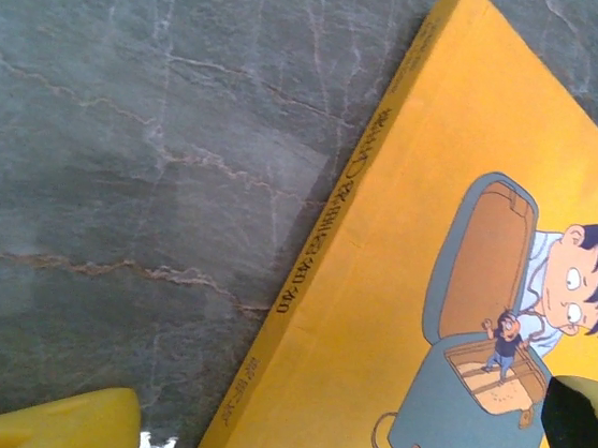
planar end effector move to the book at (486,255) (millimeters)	right: 42, up: 16
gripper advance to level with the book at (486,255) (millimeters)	38
